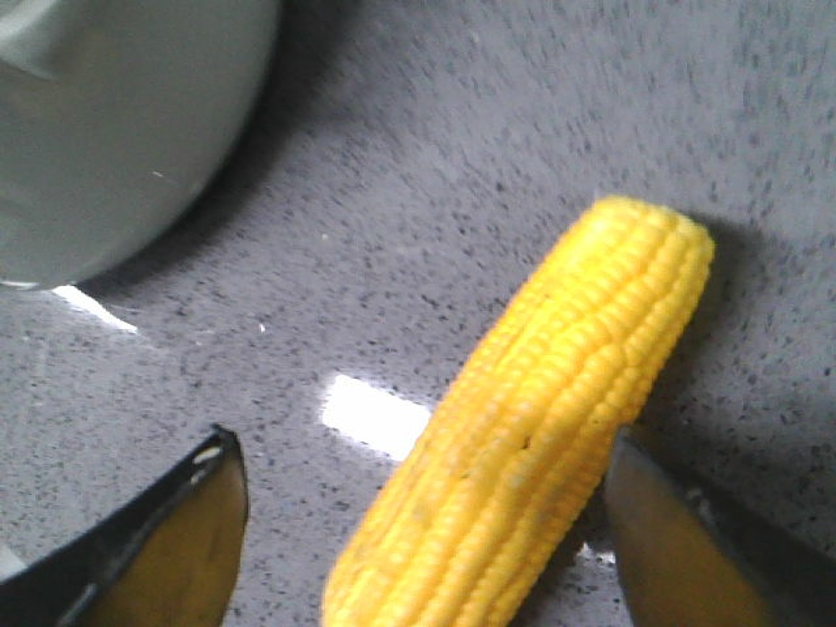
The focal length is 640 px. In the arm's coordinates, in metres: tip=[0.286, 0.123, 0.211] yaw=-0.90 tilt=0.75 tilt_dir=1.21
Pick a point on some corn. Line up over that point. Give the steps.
Corn: at (460, 534)
Going straight down, the gripper lands at: (516, 471)
Offset right in the picture ≈ -0.015 m
Offset up in the picture ≈ -0.015 m
Picture right, in the arm's axes = (cos(yaw), sin(yaw)) = (cos(-0.90), sin(-0.90)) = (0.622, -0.783)
Picture up, in the arm's axes = (-sin(yaw), cos(yaw)) = (0.783, 0.622)
Move = offset right * picture right + offset up * picture up = -0.015 * (0.622, -0.783) + (-0.015) * (0.783, 0.622) = (-0.021, 0.002) m
Goal = tip + move = (0.286, 0.123) + (-0.021, 0.002) = (0.265, 0.125) m
Distance to move = sqrt((-0.021)^2 + 0.002^2) = 0.021 m
Lined up to begin with (within 0.02 m)? 0.021 >= 0.02, so no
